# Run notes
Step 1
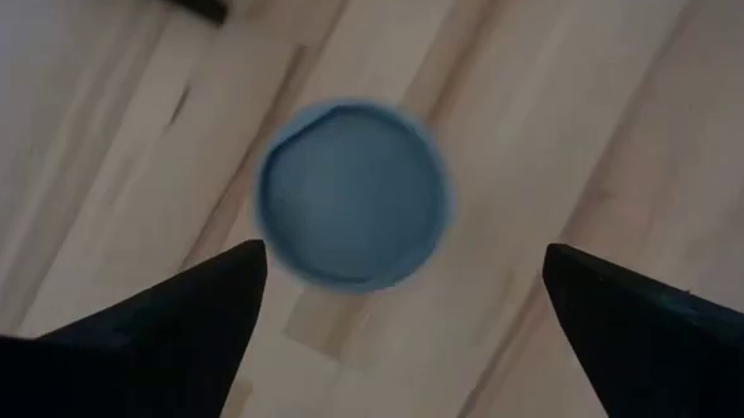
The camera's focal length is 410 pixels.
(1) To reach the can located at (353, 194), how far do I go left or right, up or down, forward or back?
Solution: left: 18 mm / up: 9 mm / forward: 31 mm
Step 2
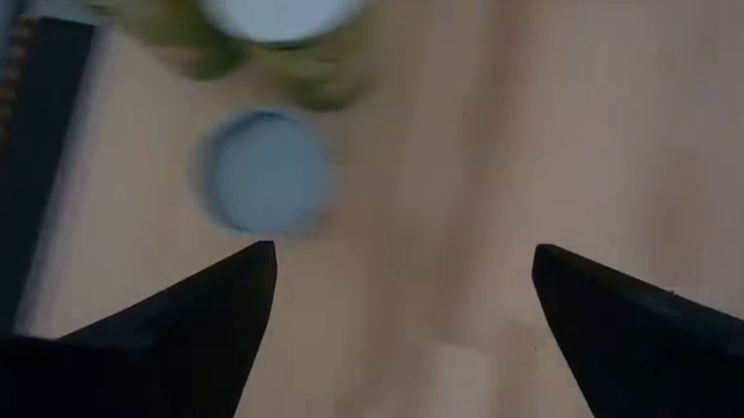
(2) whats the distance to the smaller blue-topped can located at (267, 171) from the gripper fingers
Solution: 109 mm
